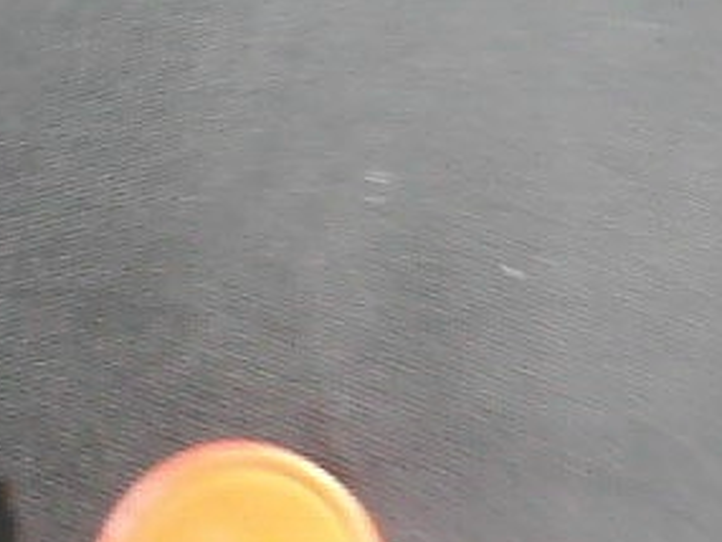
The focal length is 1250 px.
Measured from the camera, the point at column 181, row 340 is twenty-eight centimetres away.
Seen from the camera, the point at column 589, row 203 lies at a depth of twenty-eight centimetres.
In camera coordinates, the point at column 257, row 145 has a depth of twenty-nine centimetres.
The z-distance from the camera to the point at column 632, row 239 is twenty-eight centimetres.
